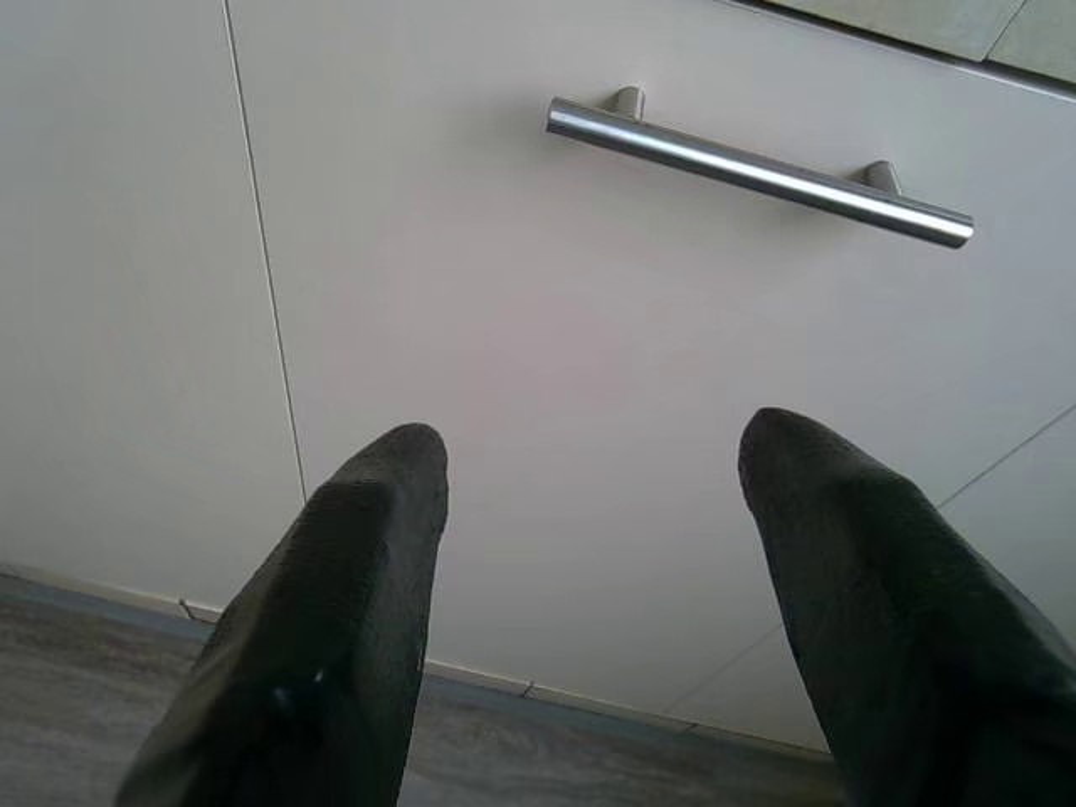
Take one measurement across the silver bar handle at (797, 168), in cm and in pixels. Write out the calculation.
Actual span ≈ 14.4 cm
Edge pixels: (553, 98), (972, 219)
Span in the image = sqrt((972 - 553)^2 + (219 - 98)^2) = 436 px
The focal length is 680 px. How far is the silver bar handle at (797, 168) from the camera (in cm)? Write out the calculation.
Depth = focal length * actual span / span in the image = 680 * 14.4 / 436 = 22.5 cm
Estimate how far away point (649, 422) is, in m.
0.373
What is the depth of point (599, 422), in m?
0.380
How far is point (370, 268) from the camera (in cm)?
32.1
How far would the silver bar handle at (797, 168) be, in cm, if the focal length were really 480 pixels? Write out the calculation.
Depth = focal length * actual span / span in the image = 480 * 14.4 / 436 = 15.9 cm
